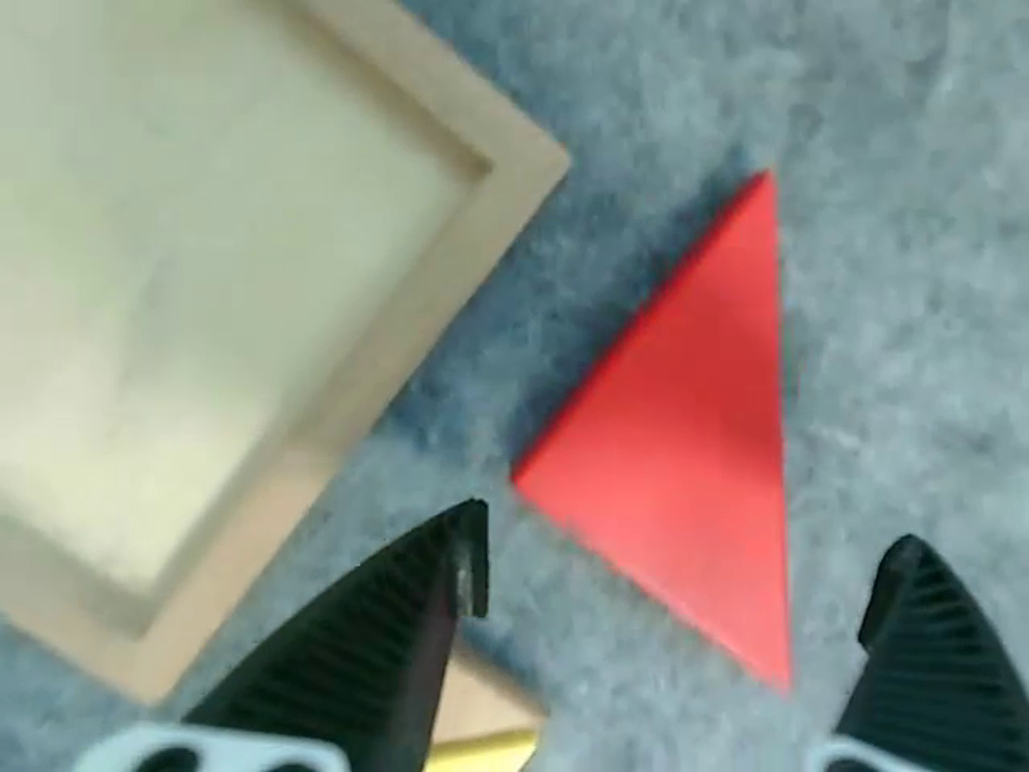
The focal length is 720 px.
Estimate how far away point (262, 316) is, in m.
0.123
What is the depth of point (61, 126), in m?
0.115
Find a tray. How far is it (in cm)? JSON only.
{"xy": [385, 346], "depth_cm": 12.0}
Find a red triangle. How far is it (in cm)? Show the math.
Position in the image: (693, 436)
Endpoints: (538, 438), (782, 430)
Apparent span = √((782 - 538)² + (438 - 430)²) = 244 px
True span ≈ 4.3 cm
Distance = focal length × true span / apparent span = 720 × 4.3 / 244 = 12.7 cm
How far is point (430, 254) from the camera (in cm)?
11.7
